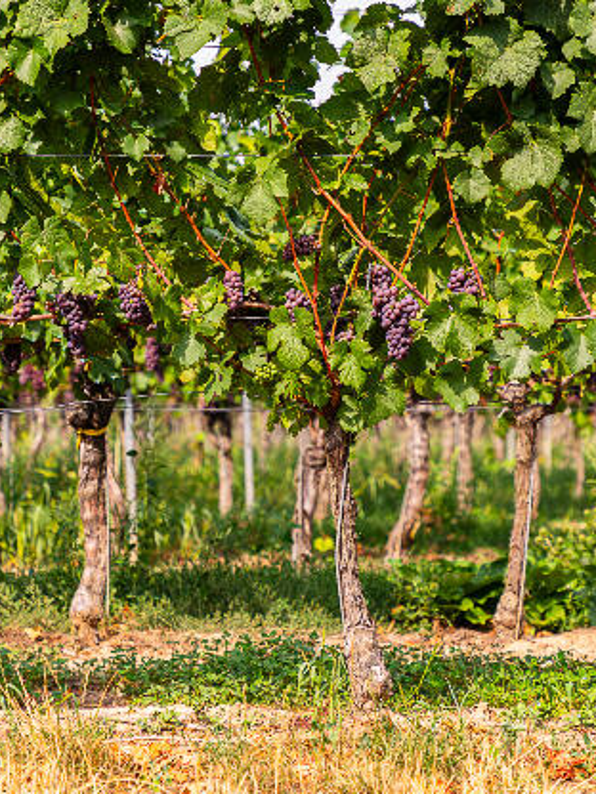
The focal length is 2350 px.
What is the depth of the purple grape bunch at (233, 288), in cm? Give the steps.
Edges: (230, 269), (236, 310)
True span: about 15.7 cm
Span in pixels = sqrt((236 - 230)^2 + (310 - 269)^2) = 41 px
Depth = focal length * true span / span in pixels = 2350 * 15.7 / 41 = 899.9 cm
